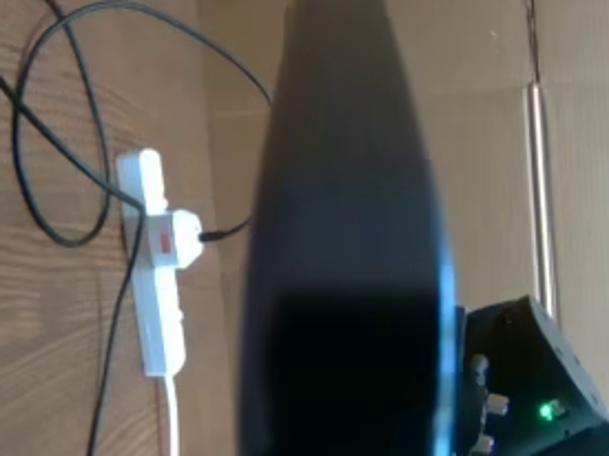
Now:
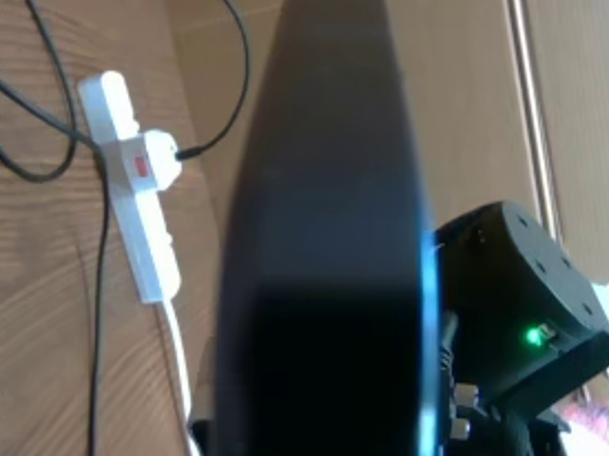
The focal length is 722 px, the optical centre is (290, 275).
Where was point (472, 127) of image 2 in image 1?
[484, 244]
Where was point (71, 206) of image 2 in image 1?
[94, 273]
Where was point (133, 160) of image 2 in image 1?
[159, 236]
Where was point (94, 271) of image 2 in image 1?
[105, 339]
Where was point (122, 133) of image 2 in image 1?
[151, 209]
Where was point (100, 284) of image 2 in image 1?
[110, 352]
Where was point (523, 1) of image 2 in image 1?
[545, 132]
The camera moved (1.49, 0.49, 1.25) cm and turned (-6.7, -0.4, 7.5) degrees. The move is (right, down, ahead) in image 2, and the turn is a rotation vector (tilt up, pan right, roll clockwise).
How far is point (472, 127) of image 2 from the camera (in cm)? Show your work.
Same point in image 1: (484, 244)
Lens distortion: small
Corrected for the turn = (484, 244) rotated by (6.7, 0.4, -7.5) degrees = (481, 133)
Parallax in x = 481 - 472 = 9 px, too small to triangulate
Depth by eye ≈ 92.6 cm
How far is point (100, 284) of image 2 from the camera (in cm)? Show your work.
Same point in image 1: (110, 352)
Lens distortion: small
Corrected for the turn = (110, 352) rotated by (6.7, 0.4, -7.5) degrees = (123, 290)
Parallax in x = 123 - 100 = 23 px
Pixels from centre = 123 - 290 = -167 px
Depth = (focal length · move right - pixels from centre · move ahead) / parallax = (722 · 1.49 - (-167) · 1.25) / 23 = (1075.78 - (-208.75)) / 23 = 1284.53 / 23 = 55.8 cm
